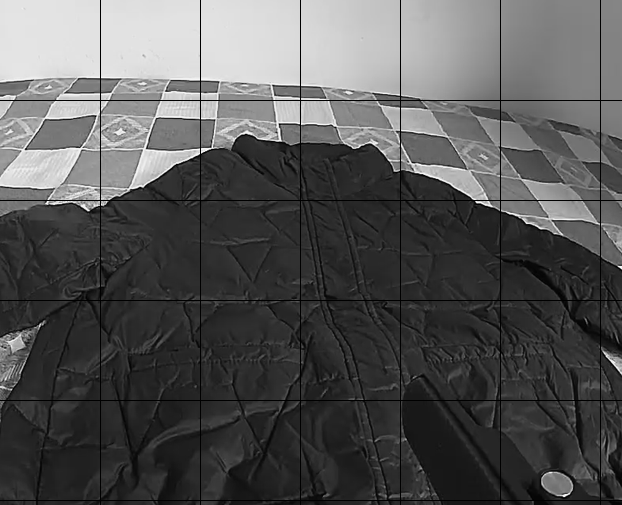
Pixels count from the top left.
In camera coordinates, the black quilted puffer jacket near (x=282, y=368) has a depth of 37 centimeters.
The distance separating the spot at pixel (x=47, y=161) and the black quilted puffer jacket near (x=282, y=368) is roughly 50 centimeters.
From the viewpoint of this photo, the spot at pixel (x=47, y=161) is 63 centimeters away.
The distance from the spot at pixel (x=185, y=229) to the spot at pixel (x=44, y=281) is 16 centimeters.
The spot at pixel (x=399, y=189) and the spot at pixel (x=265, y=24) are 48 centimeters apart.
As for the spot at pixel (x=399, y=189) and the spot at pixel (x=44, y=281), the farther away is the spot at pixel (x=399, y=189).
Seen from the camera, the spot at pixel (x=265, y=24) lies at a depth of 88 centimeters.
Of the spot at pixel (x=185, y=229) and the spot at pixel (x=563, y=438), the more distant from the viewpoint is the spot at pixel (x=185, y=229).
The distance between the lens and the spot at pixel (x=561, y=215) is 68 centimeters.
